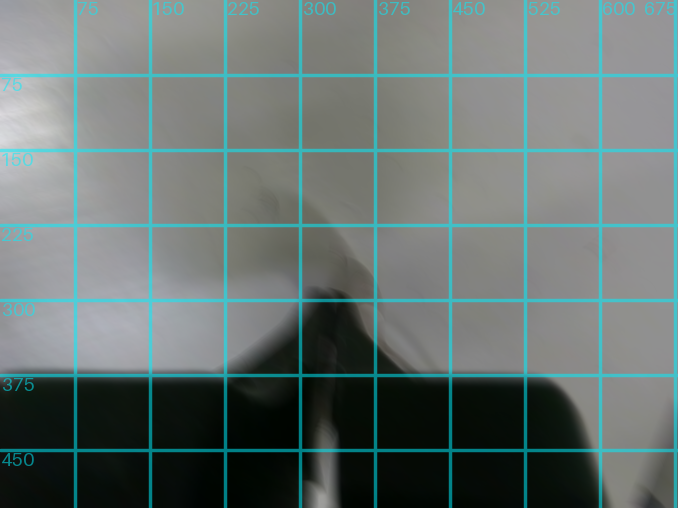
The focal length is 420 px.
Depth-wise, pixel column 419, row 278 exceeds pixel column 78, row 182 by 6.3 centimeters.
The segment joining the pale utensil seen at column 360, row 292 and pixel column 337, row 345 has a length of 8.0 centimeters.
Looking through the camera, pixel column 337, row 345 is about 9.5 centimeters away.
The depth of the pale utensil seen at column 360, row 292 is 17.4 centimeters.
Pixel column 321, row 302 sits 13.2 centimeters from the camera.
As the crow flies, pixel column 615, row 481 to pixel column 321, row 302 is 38.8 centimeters.
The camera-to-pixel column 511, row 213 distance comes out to 18.6 centimeters.
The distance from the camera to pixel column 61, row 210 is 12.2 centimeters.
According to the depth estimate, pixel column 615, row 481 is 36.5 centimeters from the camera.
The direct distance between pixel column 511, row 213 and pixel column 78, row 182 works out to 16.5 centimeters.
